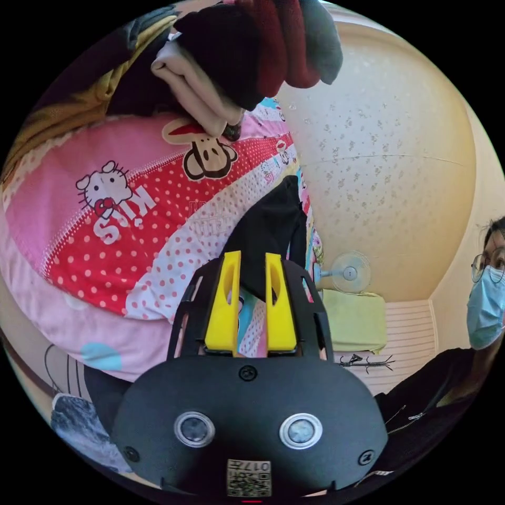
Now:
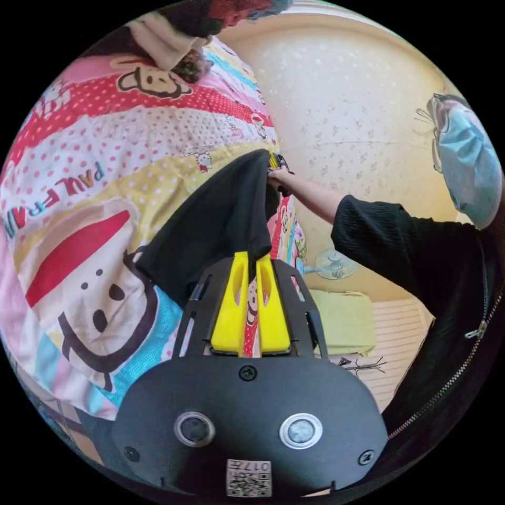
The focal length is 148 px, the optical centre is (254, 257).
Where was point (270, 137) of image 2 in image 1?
[292, 157]
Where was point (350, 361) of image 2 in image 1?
[361, 358]
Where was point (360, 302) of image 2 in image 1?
[374, 303]
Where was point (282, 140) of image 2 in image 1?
[301, 155]
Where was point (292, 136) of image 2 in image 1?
[310, 151]
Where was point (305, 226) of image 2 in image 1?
[322, 234]
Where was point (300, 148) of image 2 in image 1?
[318, 162]
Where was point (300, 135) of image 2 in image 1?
[318, 150]
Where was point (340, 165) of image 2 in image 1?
[355, 178]
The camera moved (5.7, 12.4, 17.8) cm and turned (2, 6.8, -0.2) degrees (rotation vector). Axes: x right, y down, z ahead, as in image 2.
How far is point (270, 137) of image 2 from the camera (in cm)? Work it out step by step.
In image 1: (292, 157)
Lens distortion: too large to triangulate
Depth ≈ 86.4 cm
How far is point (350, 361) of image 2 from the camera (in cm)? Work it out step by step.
In image 1: (361, 358)
Lens distortion: too large to triangulate
Depth ≈ 149.5 cm
